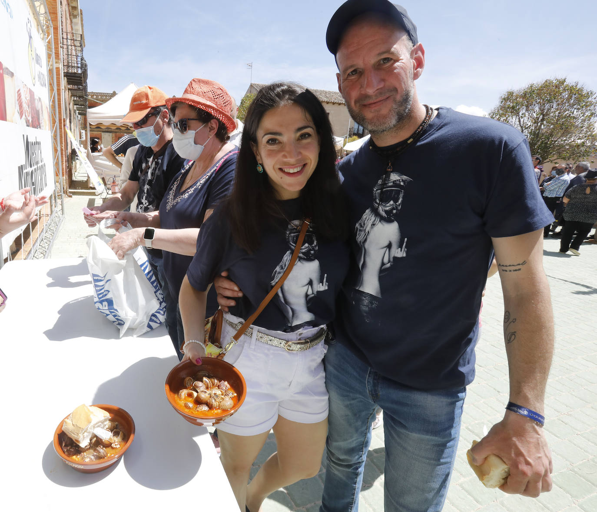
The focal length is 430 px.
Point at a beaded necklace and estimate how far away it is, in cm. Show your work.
Location: (401, 144)
Edges: (381, 189), (432, 109)
Size in pixels = √((432 - 381)² + (189 - 109)²) = 95 px
Actual size ≈ 22.4 cm
Distance from the camera = focal length · actual size / size in pixels = 430 · 22.4 / 95 = 101.4 cm
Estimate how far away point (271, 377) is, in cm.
107.3
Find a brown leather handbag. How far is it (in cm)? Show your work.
Location: (218, 315)
Edges: (207, 354), (309, 220)
Size in pixels = √((309 - 207)² + (354 - 220)²) = 168 px
Actual size ≈ 42.1 cm
Distance from the camera = focal length · actual size / size in pixels = 430 · 42.1 / 168 = 107.8 cm
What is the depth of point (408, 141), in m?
1.012
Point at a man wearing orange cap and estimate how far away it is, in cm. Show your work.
Location: (146, 171)
Edges: (150, 85), (169, 329)
Size in pixels = √((169 - 150)² + (329 - 85)²) = 245 px
Actual size ≈ 106.1 cm
Distance from the camera = focal length · actual size / size in pixels = 430 · 106.1 / 245 = 186.2 cm
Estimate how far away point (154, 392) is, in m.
0.996
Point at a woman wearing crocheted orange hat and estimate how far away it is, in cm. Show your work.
Location: (187, 186)
Edges: (180, 358), (215, 83)
Size in pixels = √((215 - 180)² + (358 - 83)²) = 277 px
Actual size ≈ 91.5 cm
Distance from the camera = focal length · actual size / size in pixels = 430 · 91.5 / 277 = 142.0 cm
